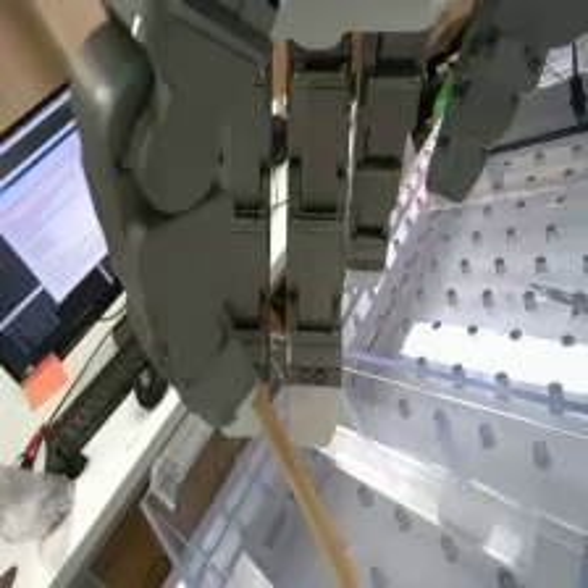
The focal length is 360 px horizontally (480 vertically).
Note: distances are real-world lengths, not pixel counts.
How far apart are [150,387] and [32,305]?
1.287ft

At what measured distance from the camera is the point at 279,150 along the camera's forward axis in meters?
1.00

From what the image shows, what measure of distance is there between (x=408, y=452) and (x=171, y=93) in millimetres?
175

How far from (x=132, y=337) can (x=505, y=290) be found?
73.4 cm

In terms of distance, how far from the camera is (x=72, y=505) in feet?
1.70

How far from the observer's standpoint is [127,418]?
0.59m

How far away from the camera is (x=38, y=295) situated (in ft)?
2.48

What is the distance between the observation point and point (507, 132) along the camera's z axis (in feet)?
1.08

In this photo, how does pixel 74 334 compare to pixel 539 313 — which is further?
pixel 74 334

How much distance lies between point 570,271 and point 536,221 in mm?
49

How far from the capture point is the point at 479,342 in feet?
0.71

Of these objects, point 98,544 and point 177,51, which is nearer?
point 177,51

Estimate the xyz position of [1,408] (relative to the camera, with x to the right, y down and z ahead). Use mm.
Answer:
(-900, 265, 1083)

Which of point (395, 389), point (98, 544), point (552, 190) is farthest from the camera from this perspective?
point (98, 544)

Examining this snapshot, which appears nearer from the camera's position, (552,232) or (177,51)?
(177,51)

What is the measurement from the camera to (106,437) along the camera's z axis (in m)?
0.59

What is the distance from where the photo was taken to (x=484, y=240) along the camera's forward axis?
0.878 ft

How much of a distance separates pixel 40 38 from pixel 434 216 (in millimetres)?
2652

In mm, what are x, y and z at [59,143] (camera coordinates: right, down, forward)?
(-519, -245, 775)

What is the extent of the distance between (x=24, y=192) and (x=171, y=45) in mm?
886

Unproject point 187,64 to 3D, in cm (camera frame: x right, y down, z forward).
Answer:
(-2.0, -3.1, 6.5)

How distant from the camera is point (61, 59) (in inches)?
81.89

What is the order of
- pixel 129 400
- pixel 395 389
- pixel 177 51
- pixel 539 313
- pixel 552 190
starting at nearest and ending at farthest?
pixel 177 51 < pixel 395 389 < pixel 539 313 < pixel 552 190 < pixel 129 400
